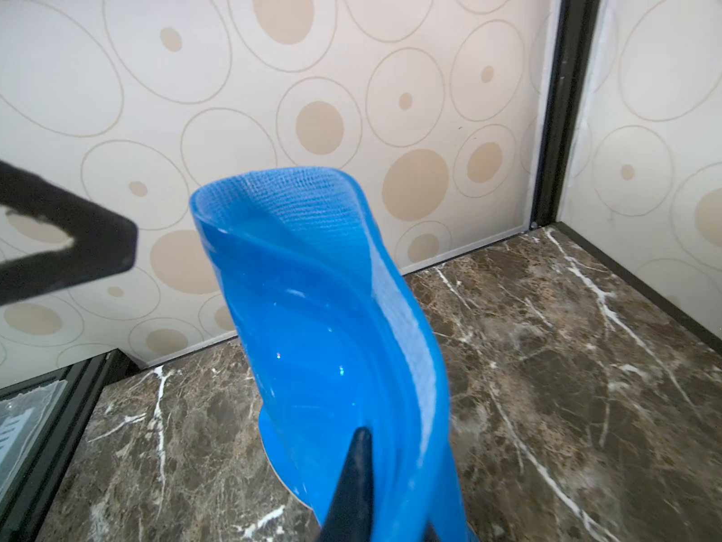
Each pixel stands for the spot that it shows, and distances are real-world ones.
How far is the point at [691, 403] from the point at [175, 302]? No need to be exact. 24 inches
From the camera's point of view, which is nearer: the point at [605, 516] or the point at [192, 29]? the point at [605, 516]
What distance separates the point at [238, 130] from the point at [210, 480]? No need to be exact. 14 inches
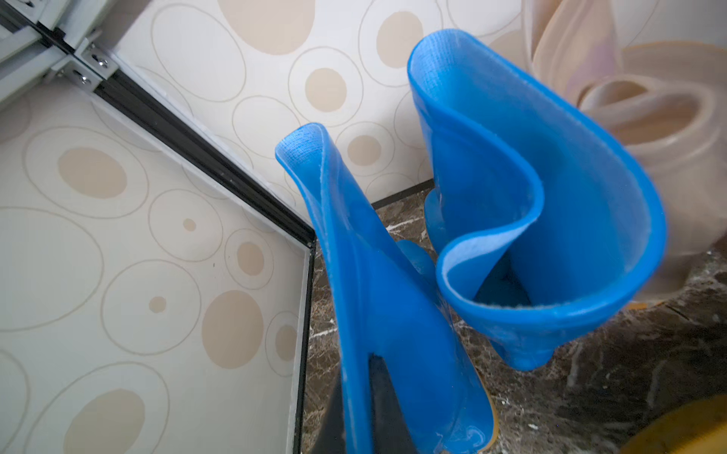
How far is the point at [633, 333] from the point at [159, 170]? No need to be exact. 23 inches
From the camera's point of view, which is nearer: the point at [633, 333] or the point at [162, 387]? the point at [633, 333]
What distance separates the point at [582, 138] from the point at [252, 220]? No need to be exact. 19 inches
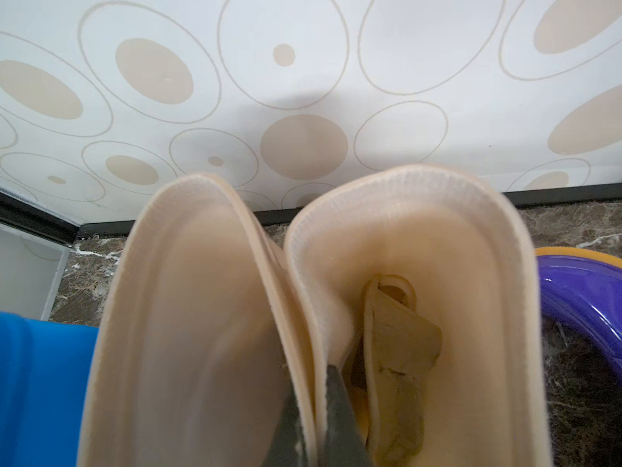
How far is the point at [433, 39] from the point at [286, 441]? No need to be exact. 10 inches
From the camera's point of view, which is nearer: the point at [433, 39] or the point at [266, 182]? the point at [433, 39]
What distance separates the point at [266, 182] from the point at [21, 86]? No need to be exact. 10 inches
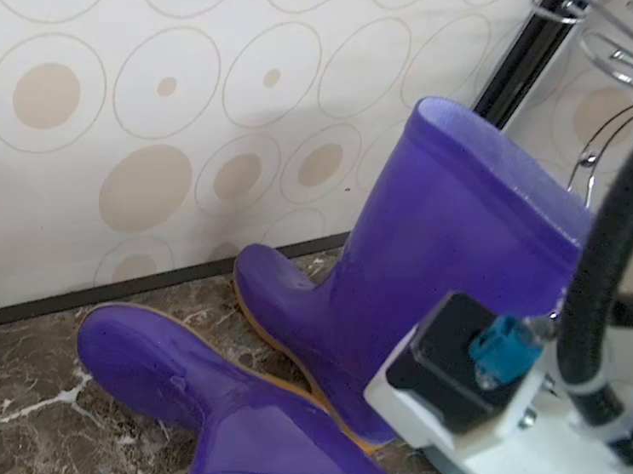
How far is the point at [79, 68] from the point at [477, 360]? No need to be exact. 15 inches
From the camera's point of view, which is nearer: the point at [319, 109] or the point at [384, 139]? the point at [319, 109]
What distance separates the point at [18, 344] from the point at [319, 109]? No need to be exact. 15 inches
